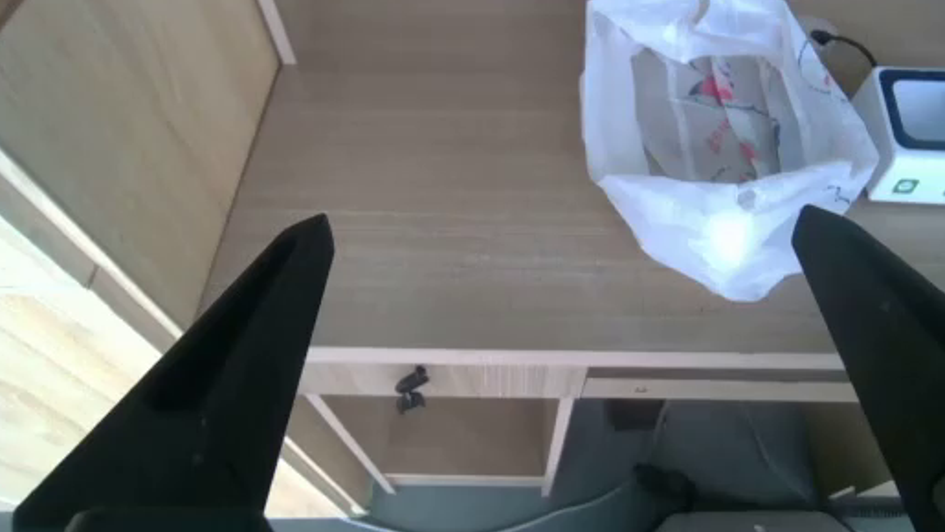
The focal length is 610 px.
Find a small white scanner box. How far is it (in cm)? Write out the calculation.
Location: (918, 105)
Endpoints: (923, 203), (929, 71)
Size in pixels = √((929 - 923)² + (203 - 71)²) = 132 px
Actual size ≈ 12.1 cm
Distance = focal length × actual size / size in pixels = 610 × 12.1 / 132 = 55.9 cm
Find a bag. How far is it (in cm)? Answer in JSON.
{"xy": [727, 138], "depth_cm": 58.3}
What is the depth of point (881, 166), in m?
0.529
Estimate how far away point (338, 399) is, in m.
0.744
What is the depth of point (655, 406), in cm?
116.4
